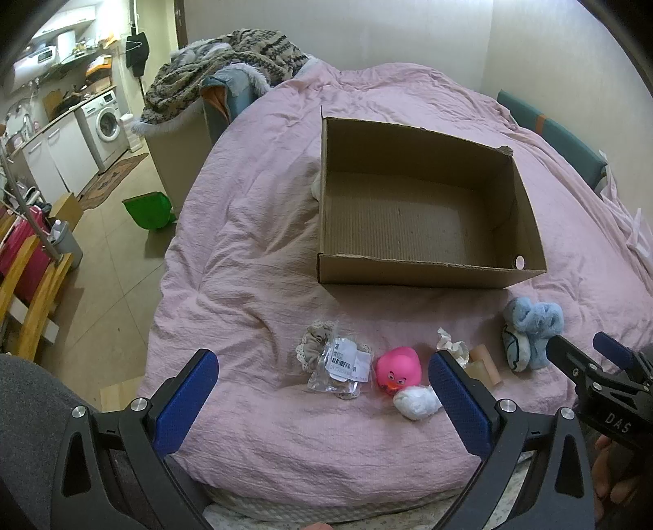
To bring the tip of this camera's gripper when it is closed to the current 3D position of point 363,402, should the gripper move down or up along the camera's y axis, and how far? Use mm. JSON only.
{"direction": "down", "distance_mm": 83}

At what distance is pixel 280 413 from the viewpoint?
0.675ft

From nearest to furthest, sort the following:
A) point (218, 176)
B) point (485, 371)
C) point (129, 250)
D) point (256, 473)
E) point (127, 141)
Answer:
point (256, 473) < point (485, 371) < point (218, 176) < point (129, 250) < point (127, 141)

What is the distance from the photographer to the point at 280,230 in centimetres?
35.4

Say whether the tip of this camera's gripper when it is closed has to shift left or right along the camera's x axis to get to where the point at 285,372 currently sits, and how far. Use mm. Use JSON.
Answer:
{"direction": "left", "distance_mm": 38}

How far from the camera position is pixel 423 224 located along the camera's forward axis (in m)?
0.339

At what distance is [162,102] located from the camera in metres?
0.560

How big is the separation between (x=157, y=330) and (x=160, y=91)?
885mm

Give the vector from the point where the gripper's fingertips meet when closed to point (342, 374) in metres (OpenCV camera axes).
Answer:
(0.017, 0.051, 0.080)

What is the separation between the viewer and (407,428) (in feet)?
0.616

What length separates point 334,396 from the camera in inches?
8.67

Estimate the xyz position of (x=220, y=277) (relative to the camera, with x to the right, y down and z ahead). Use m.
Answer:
(-0.134, 0.000, 0.308)

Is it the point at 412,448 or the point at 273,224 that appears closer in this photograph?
the point at 412,448

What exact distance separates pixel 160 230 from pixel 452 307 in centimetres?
129.0

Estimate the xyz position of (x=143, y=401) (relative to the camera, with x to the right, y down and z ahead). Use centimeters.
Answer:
(-6.1, 4.2, 6.1)

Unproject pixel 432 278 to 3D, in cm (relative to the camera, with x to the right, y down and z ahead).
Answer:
(12.0, 0.2, 26.2)

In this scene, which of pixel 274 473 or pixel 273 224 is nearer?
pixel 274 473

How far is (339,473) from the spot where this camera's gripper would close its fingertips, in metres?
0.127

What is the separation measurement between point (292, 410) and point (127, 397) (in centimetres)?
62.6

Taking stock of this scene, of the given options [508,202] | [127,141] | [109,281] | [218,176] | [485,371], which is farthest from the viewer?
[127,141]

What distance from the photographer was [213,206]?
367 millimetres

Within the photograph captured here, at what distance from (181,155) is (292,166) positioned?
558 millimetres

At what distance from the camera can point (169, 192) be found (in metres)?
0.886

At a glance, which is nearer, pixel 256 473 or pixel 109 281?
pixel 256 473

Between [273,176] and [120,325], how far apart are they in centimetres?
90.4

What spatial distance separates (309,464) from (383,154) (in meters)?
0.372

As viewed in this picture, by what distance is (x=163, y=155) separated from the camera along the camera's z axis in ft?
2.345
